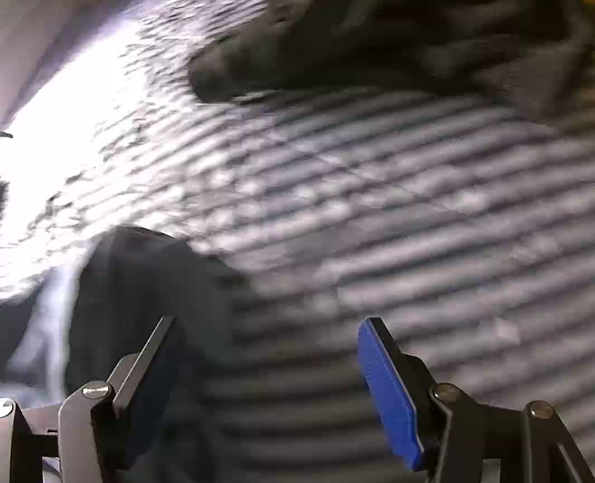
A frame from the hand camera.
Guess how far pixel (x=215, y=355) is from the lens. (in cm) No need to be exact. Return JSON. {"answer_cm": 22}
Distance from camera to pixel (x=287, y=243): does it exceed 10 centimeters? Return JSON. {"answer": true}
Identify whichever of pixel (x=217, y=15) and the dark grey garment @ (x=390, y=20) lies farther from the camera. Return JSON. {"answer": "pixel (x=217, y=15)"}
